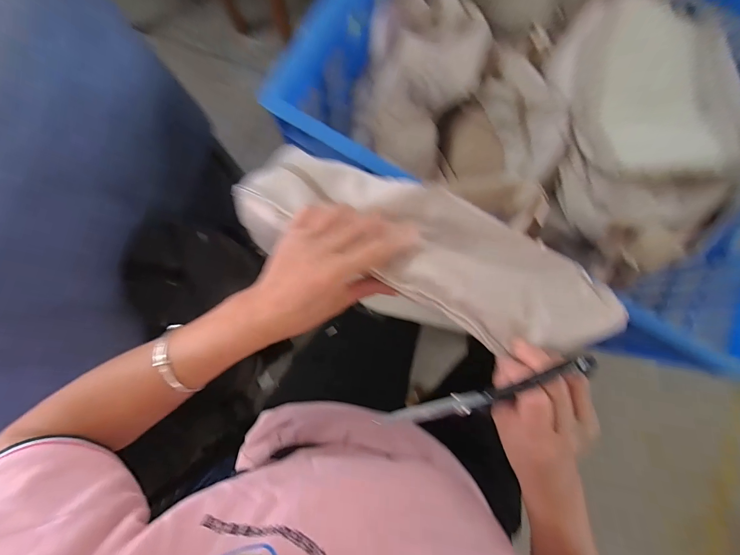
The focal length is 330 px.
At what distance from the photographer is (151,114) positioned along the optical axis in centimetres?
49.3

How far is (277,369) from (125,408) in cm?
59.5

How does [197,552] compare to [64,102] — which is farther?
[64,102]

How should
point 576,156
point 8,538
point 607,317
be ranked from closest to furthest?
point 8,538 → point 607,317 → point 576,156

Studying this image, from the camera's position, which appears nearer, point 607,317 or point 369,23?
point 607,317

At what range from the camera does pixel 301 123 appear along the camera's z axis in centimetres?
46.4

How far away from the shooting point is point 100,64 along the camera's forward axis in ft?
1.354

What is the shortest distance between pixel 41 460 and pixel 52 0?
0.460m

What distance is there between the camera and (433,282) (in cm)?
28.5

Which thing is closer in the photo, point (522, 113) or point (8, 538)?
point (8, 538)

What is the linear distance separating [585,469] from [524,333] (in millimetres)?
1089

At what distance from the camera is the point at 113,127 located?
44.7 centimetres

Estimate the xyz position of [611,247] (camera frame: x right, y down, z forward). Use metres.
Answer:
(0.391, -0.048, 0.528)

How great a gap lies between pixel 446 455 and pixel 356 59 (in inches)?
27.74

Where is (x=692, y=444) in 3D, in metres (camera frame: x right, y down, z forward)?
(0.763, 0.395, 0.772)

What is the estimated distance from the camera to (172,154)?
21.74 inches

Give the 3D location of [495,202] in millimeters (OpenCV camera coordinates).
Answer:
(174, -104, 454)

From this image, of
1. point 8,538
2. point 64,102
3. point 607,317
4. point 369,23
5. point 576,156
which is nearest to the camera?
point 8,538

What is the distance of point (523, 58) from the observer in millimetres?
564

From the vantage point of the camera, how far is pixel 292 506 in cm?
22.2

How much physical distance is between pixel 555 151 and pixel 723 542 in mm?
993

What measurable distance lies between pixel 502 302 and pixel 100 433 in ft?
1.225

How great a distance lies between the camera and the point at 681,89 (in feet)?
1.784
